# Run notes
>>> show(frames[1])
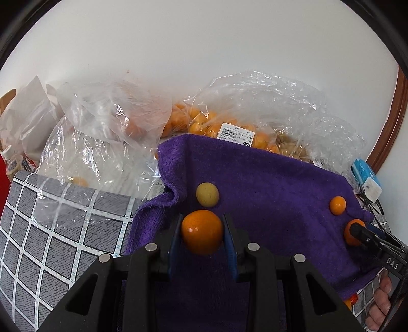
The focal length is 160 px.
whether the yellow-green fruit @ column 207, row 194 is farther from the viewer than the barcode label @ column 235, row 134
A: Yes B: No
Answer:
B: No
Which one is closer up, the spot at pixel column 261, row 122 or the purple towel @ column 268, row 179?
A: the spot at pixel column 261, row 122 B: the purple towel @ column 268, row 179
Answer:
B: the purple towel @ column 268, row 179
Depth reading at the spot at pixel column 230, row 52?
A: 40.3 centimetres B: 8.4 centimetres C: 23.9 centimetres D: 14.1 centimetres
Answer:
C: 23.9 centimetres
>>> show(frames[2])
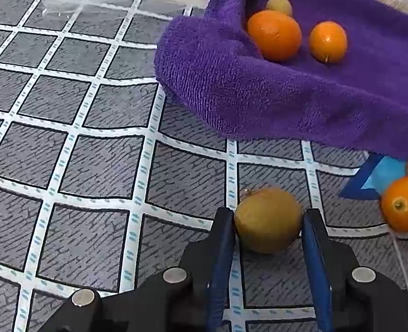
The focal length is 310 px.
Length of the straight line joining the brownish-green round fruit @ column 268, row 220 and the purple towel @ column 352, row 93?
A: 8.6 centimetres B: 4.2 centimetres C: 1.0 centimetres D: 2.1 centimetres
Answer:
A: 8.6 centimetres
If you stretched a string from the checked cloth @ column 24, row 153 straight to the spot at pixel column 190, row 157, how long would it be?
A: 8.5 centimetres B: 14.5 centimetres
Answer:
A: 8.5 centimetres
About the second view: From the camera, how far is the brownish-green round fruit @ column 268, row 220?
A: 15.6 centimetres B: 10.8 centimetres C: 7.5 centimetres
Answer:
B: 10.8 centimetres
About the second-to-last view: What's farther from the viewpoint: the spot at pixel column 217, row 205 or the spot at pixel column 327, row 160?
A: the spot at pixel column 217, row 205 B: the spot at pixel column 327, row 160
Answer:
B: the spot at pixel column 327, row 160
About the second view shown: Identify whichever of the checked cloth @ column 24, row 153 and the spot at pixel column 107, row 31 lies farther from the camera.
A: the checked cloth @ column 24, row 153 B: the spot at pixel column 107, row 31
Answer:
B: the spot at pixel column 107, row 31
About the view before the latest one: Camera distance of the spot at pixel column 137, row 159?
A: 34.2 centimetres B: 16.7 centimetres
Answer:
B: 16.7 centimetres
